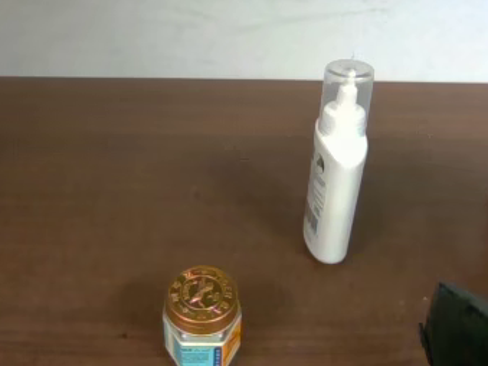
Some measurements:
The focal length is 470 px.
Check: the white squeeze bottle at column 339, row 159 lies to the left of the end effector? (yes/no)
no

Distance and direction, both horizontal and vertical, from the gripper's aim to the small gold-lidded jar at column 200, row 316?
left by 0.1 inches / down by 4.7 inches

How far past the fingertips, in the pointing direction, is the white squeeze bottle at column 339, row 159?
7.6 inches

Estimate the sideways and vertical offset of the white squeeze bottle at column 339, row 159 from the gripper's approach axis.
right by 3.3 inches / down by 2.6 inches

